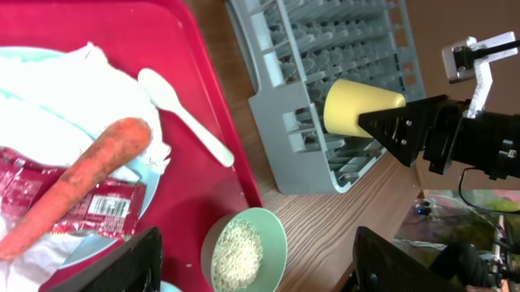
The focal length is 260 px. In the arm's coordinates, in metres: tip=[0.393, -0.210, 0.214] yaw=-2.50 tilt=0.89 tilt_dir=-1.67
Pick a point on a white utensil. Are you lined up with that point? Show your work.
White utensil: at (154, 83)
Spot straight below the gripper: (121, 206)
Offset right in the image: about 0.025 m
Offset up in the image: about 0.131 m
Image right, in the arm's axes = (cos(yaw), sin(yaw)) = (cos(-2.50), sin(-2.50)) = (-0.801, -0.598)
Image up, in the arm's axes = (-sin(yaw), cos(yaw)) = (0.598, -0.801)
Move = offset right * image right + offset up * image up = 0.025 * (-0.801, -0.598) + 0.131 * (0.598, -0.801) = (0.058, -0.120) m
Target = tip + move = (0.393, -0.210) + (0.058, -0.120) = (0.451, -0.330) m
Length of the move = sqrt(0.058^2 + (-0.120)^2) = 0.133 m
Lined up (within 0.02 m)? 0.133 >= 0.02, so no
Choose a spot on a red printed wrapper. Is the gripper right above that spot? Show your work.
Red printed wrapper: at (103, 215)
Spot straight below the gripper: (121, 206)
Offset right in the image: about -0.014 m
Offset up in the image: about -0.007 m
Image right, in the arm's axes = (cos(yaw), sin(yaw)) = (cos(-2.50), sin(-2.50)) = (-0.801, -0.598)
Image up, in the arm's axes = (-sin(yaw), cos(yaw)) = (0.598, -0.801)
Move = offset right * image right + offset up * image up = -0.014 * (-0.801, -0.598) + (-0.007) * (0.598, -0.801) = (0.007, 0.014) m
Target = tip + move = (0.393, -0.210) + (0.007, 0.014) = (0.400, -0.196) m
Length of the move = sqrt(0.007^2 + 0.014^2) = 0.016 m
Lined up (within 0.02 m)? 0.016 < 0.02, so yes
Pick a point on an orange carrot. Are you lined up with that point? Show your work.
Orange carrot: at (122, 142)
Spot straight below the gripper: (121, 206)
Offset right in the image: about -0.009 m
Offset up in the image: about 0.059 m
Image right, in the arm's axes = (cos(yaw), sin(yaw)) = (cos(-2.50), sin(-2.50)) = (-0.801, -0.598)
Image up, in the arm's axes = (-sin(yaw), cos(yaw)) = (0.598, -0.801)
Move = offset right * image right + offset up * image up = -0.009 * (-0.801, -0.598) + 0.059 * (0.598, -0.801) = (0.042, -0.042) m
Target = tip + move = (0.393, -0.210) + (0.042, -0.042) = (0.435, -0.252) m
Length of the move = sqrt(0.042^2 + (-0.042)^2) = 0.059 m
Lined up (within 0.02 m)? 0.059 >= 0.02, so no
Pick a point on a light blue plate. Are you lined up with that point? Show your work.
Light blue plate: at (96, 243)
Spot straight below the gripper: (121, 206)
Offset right in the image: about -0.017 m
Offset up in the image: about -0.032 m
Image right, in the arm's axes = (cos(yaw), sin(yaw)) = (cos(-2.50), sin(-2.50)) = (-0.801, -0.598)
Image up, in the arm's axes = (-sin(yaw), cos(yaw)) = (0.598, -0.801)
Move = offset right * image right + offset up * image up = -0.017 * (-0.801, -0.598) + (-0.032) * (0.598, -0.801) = (-0.006, 0.036) m
Target = tip + move = (0.393, -0.210) + (-0.006, 0.036) = (0.387, -0.174) m
Length of the move = sqrt((-0.006)^2 + 0.036^2) = 0.036 m
Lined up (within 0.02 m)? 0.036 >= 0.02, so no
